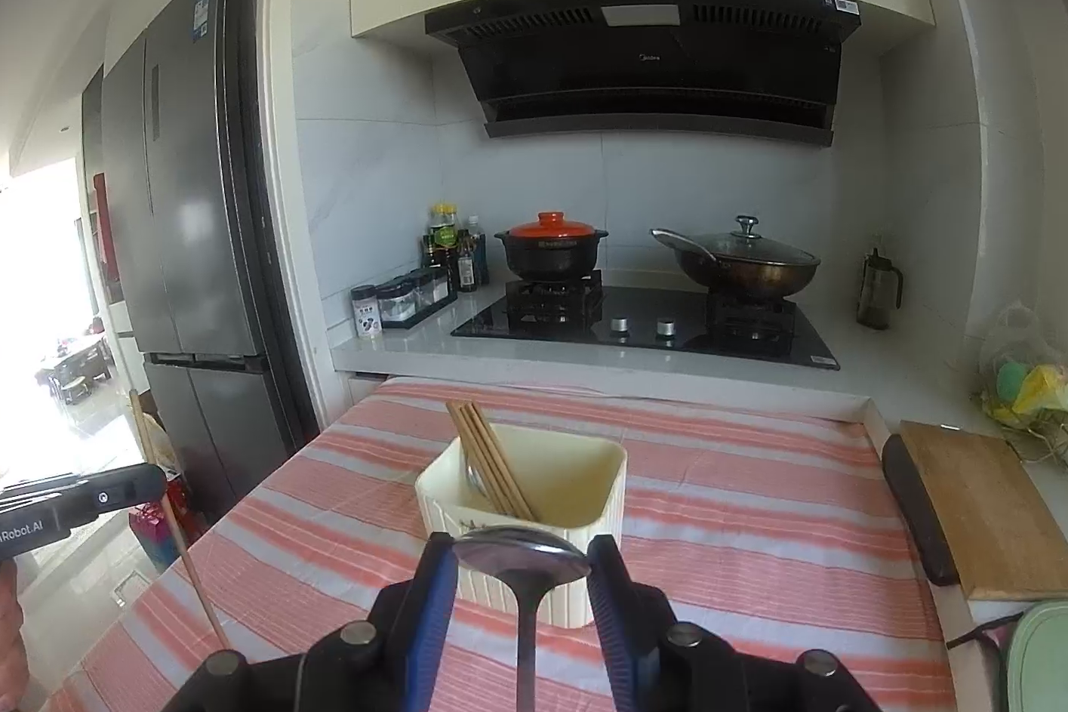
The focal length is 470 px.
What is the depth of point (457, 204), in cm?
126.8
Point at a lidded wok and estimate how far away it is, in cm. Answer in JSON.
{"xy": [743, 263], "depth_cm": 72.9}
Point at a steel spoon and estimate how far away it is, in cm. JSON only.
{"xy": [524, 557], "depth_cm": 11.0}
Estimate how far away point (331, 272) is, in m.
0.896
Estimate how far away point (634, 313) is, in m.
0.963
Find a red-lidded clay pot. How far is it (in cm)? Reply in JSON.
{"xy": [551, 248], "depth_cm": 91.1}
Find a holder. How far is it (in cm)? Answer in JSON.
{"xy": [581, 489], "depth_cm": 44.0}
